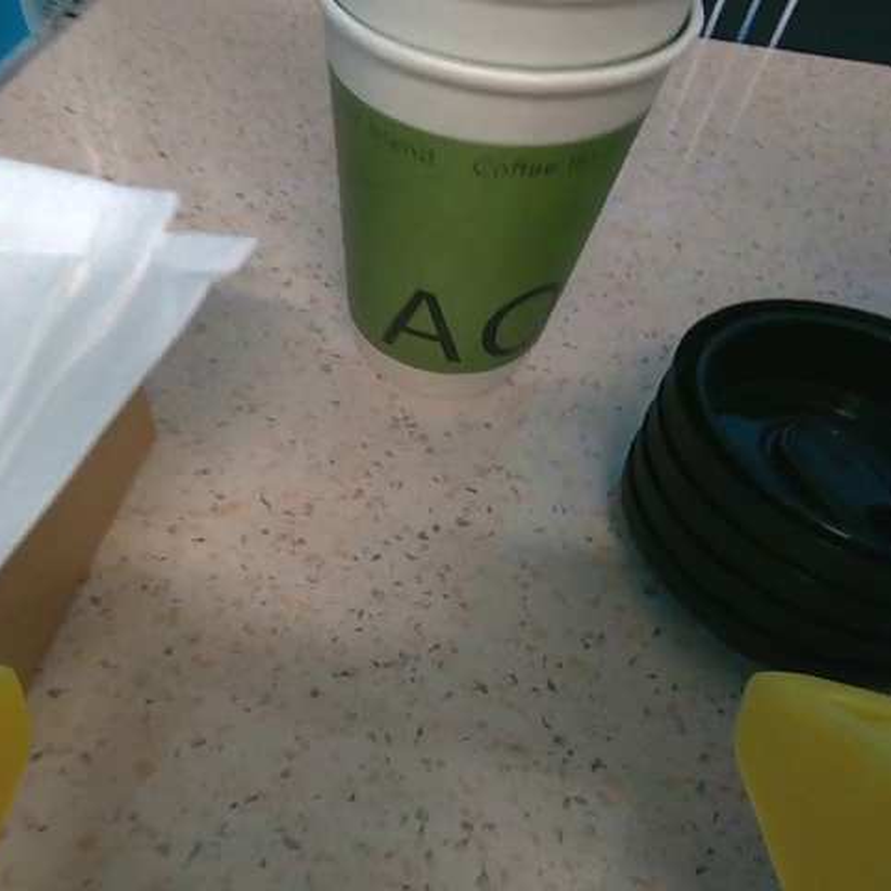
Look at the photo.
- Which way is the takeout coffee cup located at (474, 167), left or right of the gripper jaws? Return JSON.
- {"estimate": "right"}
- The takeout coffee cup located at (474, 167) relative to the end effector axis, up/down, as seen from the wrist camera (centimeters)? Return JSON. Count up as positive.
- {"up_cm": 5.5}
